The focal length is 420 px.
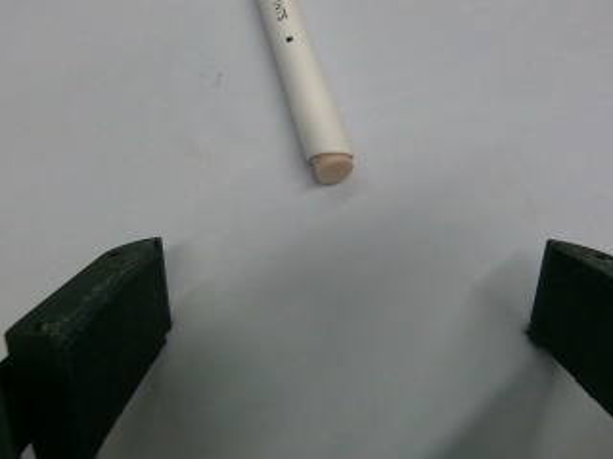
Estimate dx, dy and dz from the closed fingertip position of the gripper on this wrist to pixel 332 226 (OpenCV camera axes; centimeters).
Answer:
(-0.5, -0.8, 0.0)

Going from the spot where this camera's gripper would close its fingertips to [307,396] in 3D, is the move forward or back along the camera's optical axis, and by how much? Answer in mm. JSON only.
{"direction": "back", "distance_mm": 20}

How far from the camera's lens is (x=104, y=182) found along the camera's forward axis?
0.398ft

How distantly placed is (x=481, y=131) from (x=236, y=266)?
0.085m

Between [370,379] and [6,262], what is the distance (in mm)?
98

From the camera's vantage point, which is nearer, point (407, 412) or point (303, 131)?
point (407, 412)

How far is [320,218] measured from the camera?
0.375 ft

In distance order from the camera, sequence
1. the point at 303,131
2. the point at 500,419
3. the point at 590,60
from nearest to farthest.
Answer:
1. the point at 500,419
2. the point at 303,131
3. the point at 590,60

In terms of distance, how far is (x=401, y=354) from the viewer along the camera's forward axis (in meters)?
0.098

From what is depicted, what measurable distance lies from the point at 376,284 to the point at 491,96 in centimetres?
7.7

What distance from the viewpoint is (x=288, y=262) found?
109mm

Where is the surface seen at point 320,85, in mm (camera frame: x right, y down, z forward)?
(4, -43, 122)

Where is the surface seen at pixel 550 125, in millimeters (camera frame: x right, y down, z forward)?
(77, -33, 128)

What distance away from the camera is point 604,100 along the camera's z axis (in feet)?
0.434

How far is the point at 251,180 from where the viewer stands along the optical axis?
0.395 ft

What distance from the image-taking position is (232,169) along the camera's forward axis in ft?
0.402

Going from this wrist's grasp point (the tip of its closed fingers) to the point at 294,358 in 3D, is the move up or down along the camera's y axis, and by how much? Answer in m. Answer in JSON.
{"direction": "down", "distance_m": 0.023}

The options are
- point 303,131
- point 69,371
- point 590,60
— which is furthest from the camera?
point 590,60

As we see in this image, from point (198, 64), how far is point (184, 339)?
9.4cm

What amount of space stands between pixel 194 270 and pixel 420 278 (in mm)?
58

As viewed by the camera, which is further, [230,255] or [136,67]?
[136,67]

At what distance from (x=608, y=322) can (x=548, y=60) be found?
109 millimetres

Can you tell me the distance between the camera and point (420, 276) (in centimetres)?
10.6

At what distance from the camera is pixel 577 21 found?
150 millimetres

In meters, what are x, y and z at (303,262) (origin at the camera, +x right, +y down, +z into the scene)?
(-0.001, 0.009, 0.109)

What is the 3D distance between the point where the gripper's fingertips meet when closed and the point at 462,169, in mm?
43
